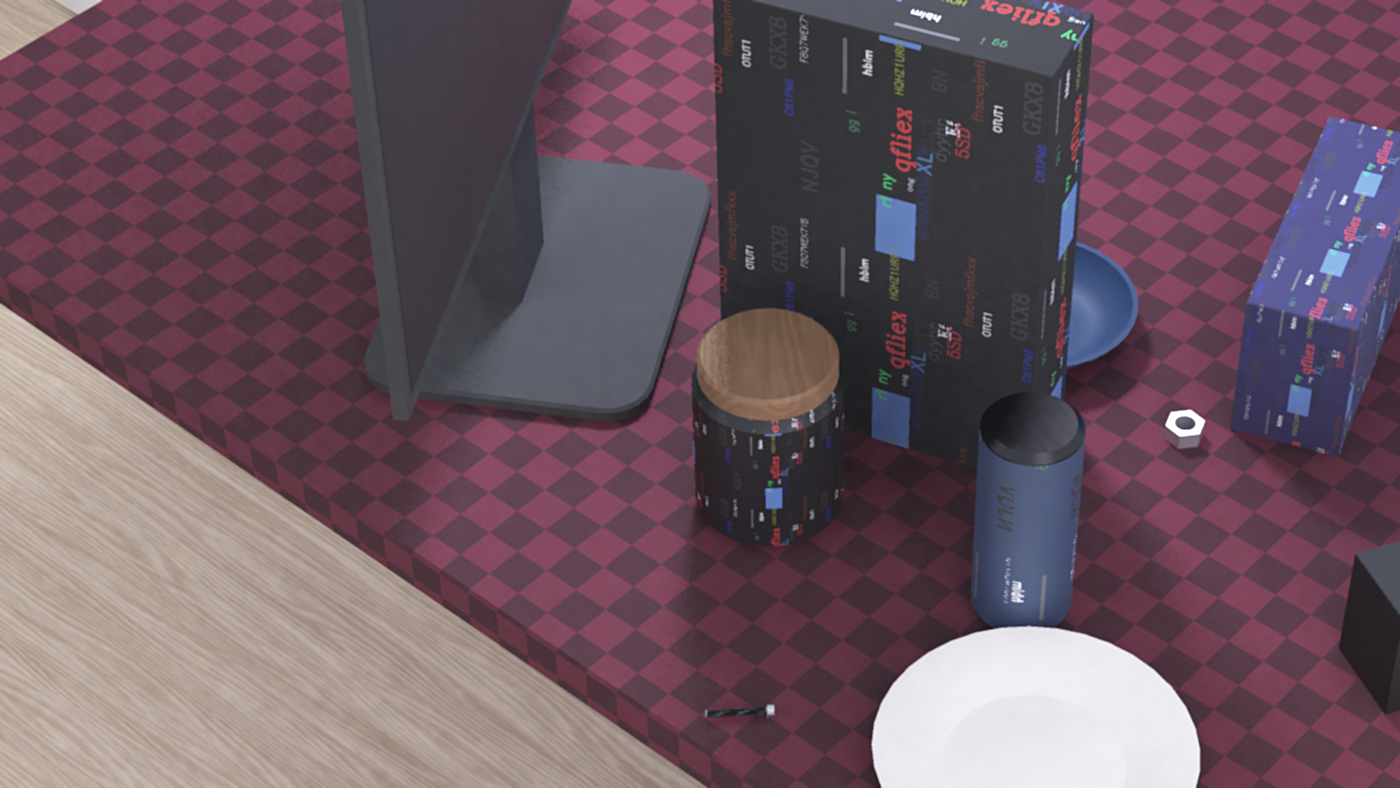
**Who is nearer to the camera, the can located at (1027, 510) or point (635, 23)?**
the can located at (1027, 510)

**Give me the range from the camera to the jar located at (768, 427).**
162 centimetres

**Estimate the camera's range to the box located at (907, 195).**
161 centimetres

